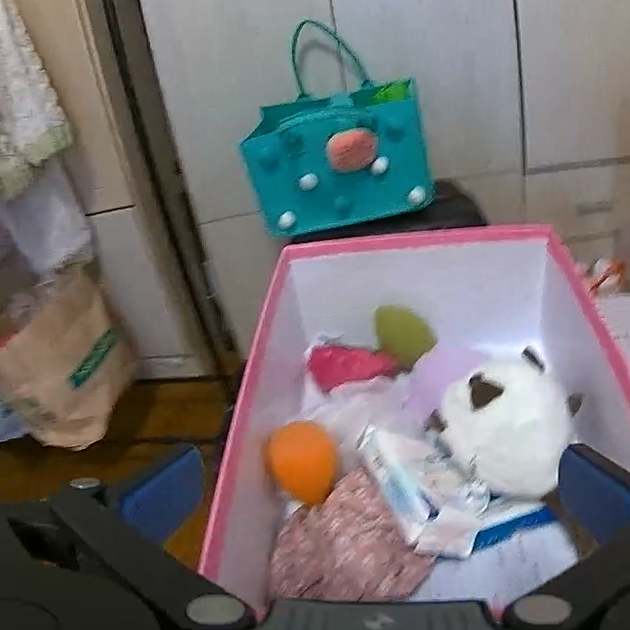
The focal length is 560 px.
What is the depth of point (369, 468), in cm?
31.7
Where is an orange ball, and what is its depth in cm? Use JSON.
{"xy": [303, 461], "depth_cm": 31.0}
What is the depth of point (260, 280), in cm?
122.6
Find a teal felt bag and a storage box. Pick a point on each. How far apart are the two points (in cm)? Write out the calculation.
Teal felt bag: pixel (339, 165), depth: about 86.7 cm
Storage box: pixel (249, 381), depth: about 30.1 cm
Gap in the image plane: about 28.1 cm
Depth gap = 86.7 - 30.1 = 56.6 cm
Straight-line distance = sqrt(gap in the image plane^2 + depth gap^2) = sqrt(28.1^2 + 56.6^2) = 63.2 cm
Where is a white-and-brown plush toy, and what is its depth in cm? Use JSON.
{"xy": [506, 433], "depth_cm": 29.7}
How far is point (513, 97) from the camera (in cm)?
104.6
